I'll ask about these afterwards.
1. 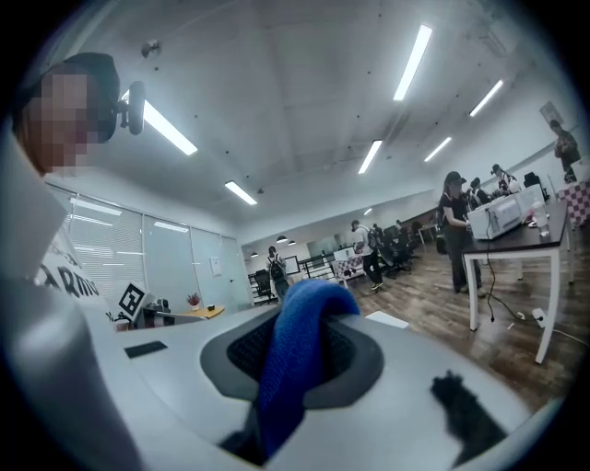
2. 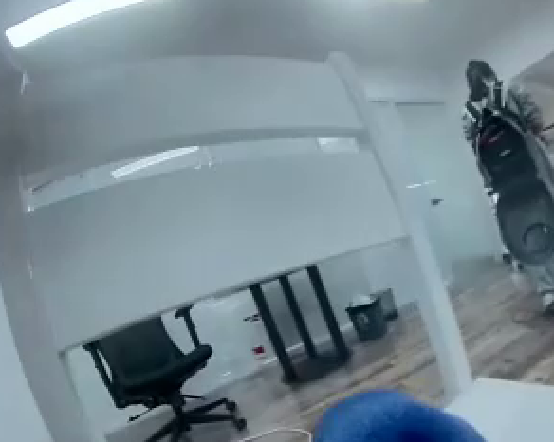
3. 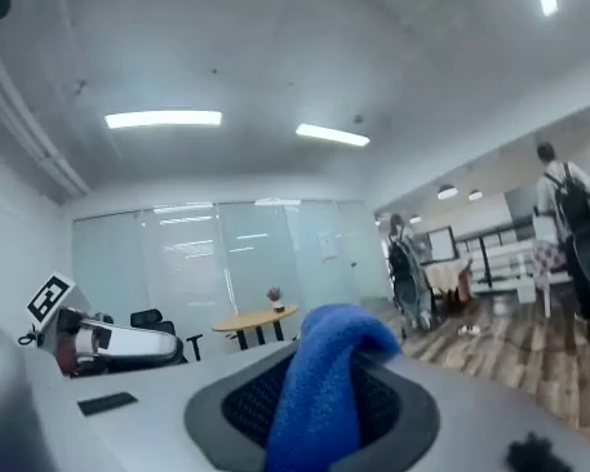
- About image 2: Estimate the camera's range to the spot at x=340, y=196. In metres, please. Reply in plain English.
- Maybe 0.27 m.
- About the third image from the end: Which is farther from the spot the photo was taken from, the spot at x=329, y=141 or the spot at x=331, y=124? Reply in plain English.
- The spot at x=329, y=141 is the more distant one.
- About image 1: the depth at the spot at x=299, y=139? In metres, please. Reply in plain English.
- 2.90 m from the camera.
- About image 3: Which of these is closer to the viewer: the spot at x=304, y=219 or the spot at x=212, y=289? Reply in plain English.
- The spot at x=212, y=289 sits closer.
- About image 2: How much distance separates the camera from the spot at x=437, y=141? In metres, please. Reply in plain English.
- The spot at x=437, y=141 sits about 3.39 m away.
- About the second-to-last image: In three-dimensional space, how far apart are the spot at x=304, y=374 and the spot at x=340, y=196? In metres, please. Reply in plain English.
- The distance is about 1.80 m.
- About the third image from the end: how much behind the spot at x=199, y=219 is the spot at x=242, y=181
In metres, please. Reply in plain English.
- Roughly 0.72 m.
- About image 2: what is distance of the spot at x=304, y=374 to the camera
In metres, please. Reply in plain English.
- I'd say 1.74 m.
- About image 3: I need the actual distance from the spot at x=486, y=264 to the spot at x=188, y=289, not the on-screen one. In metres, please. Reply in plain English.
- Looks like 4.44 m.
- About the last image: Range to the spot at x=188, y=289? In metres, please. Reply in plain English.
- 2.49 m, roughly.
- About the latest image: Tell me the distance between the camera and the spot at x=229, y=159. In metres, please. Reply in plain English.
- The spot at x=229, y=159 sits about 3.23 m away.
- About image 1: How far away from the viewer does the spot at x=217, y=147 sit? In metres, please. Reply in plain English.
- Maybe 2.35 m.
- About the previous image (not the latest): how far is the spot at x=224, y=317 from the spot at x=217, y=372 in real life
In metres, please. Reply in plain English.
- approx 0.49 m
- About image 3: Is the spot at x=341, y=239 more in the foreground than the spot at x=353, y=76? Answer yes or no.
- no
